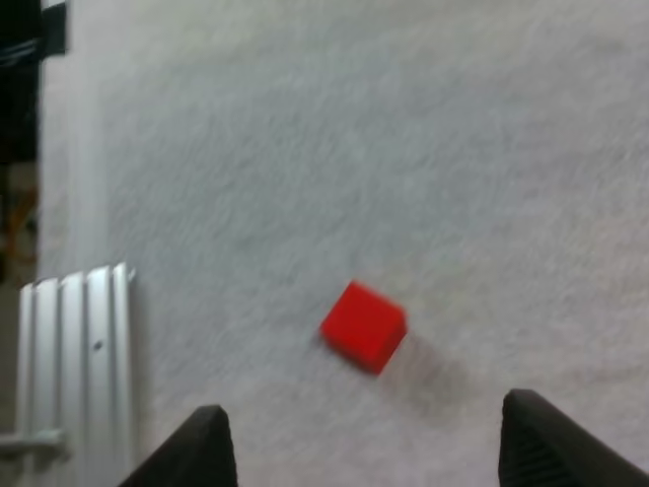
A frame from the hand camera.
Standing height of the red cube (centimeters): 4.0
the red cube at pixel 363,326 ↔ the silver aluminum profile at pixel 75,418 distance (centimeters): 19.6
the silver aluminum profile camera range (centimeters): 40.0
